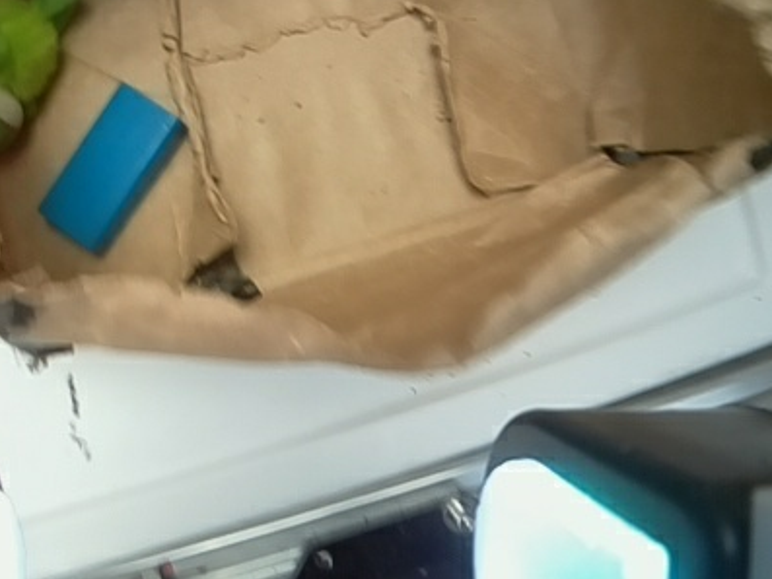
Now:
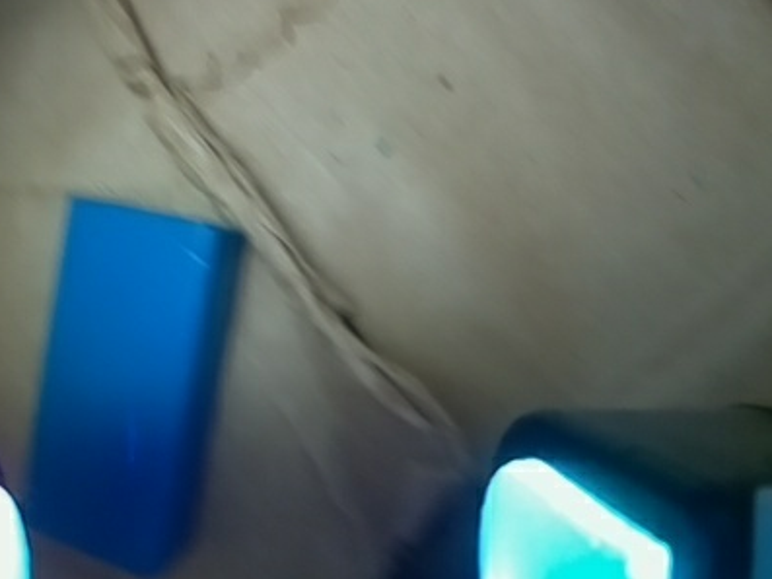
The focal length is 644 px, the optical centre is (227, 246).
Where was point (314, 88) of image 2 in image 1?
[243, 83]
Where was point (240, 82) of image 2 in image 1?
[213, 65]
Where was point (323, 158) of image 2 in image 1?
[234, 114]
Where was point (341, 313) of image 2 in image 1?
[213, 177]
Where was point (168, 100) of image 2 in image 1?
[178, 57]
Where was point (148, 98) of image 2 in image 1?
[169, 53]
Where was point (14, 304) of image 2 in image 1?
[67, 119]
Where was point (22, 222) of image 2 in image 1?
[87, 83]
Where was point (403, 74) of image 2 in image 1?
[282, 94]
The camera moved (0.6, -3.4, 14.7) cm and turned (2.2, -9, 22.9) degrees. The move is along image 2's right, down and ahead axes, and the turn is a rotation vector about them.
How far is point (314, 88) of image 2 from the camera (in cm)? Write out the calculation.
In image 1: (243, 83)
Lens distortion: small
With the camera's turn undone = (243, 83) rotated by (-2.2, 9, -22.9) degrees = (282, 94)
Disparity in x = 282 - 314 = -32 px
Pixels from centre = 282 - 227 = 55 px
Depth = (focal length * move right - pixels from centre * move ahead) / disparity = (644 * 0.6 - 55 * 14.7) / (-32) = (386.4 - 808.5) / (-32) = -422.1 / (-32) = 13.2 cm
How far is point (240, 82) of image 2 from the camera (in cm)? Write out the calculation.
In image 1: (213, 65)
Lens distortion: small
With the camera's turn undone = (213, 65) rotated by (-2.2, 9, -22.9) degrees = (247, 90)
Disparity in y = 90 - 82 = 8 px, too small to triangulate
Depth ≈ 13.0 cm
